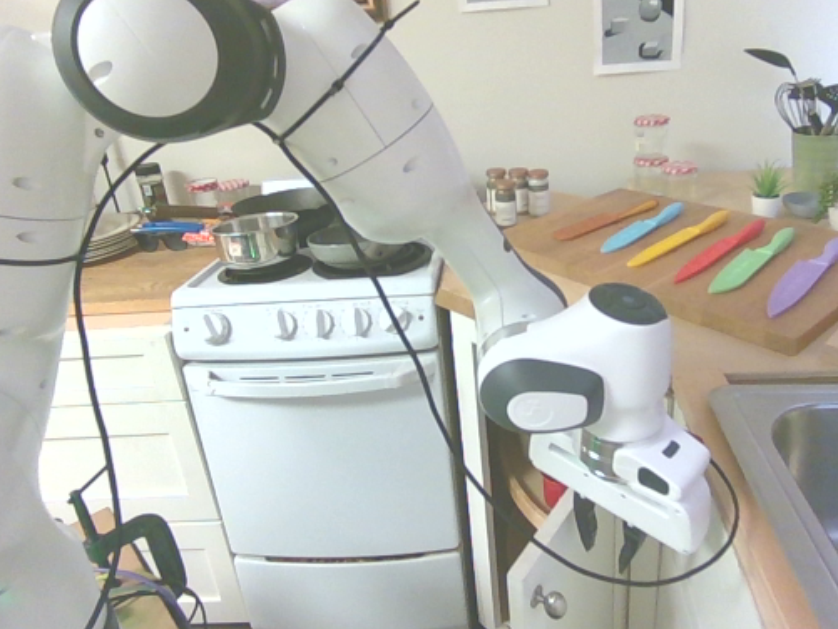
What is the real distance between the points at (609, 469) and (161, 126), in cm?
47.9
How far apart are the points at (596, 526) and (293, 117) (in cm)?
56.4
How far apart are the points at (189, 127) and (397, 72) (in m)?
0.149
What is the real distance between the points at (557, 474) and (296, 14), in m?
0.528
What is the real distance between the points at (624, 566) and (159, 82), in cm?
64.9
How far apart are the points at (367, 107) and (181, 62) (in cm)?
12.6
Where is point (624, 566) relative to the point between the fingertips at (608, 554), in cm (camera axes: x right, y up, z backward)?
1.1, 0.0, 3.1
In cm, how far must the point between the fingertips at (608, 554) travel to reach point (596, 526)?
3.4
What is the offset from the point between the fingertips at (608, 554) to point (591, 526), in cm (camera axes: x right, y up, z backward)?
-2.1, 3.6, 0.8
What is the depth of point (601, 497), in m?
0.683
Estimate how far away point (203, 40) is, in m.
0.356
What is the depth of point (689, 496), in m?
0.606
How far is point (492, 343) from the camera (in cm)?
59.7
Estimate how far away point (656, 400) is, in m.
0.585
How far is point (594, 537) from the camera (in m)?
0.758
